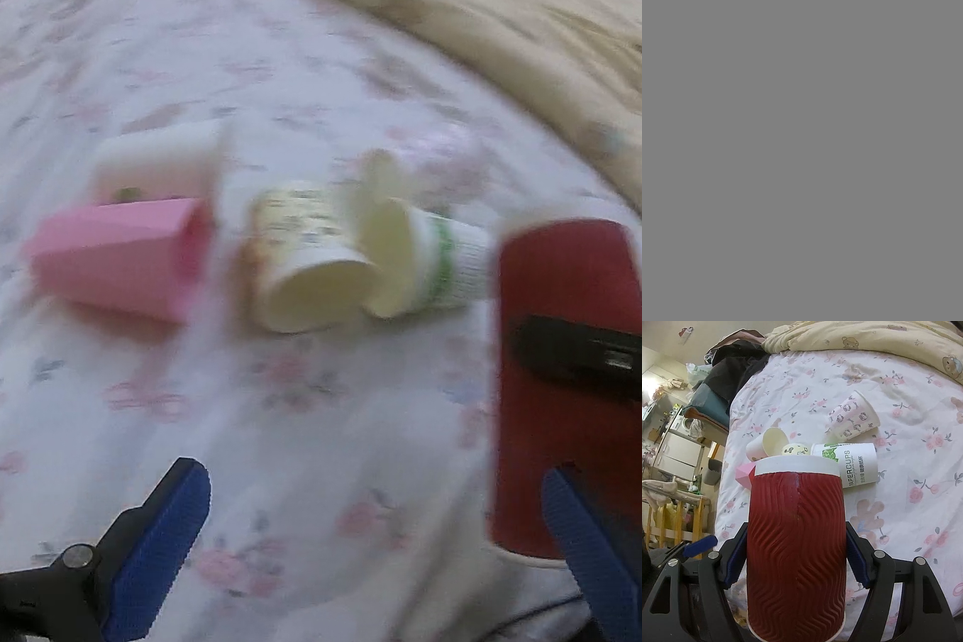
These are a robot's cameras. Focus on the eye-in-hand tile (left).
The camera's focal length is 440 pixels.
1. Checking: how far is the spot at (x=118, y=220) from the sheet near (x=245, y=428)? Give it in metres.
0.129
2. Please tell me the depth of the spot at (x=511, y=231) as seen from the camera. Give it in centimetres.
14.7
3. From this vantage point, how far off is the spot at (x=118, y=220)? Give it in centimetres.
20.4
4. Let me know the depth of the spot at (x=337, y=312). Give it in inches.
10.3
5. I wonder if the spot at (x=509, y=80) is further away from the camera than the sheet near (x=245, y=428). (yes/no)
yes
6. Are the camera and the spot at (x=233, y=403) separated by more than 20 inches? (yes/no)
no
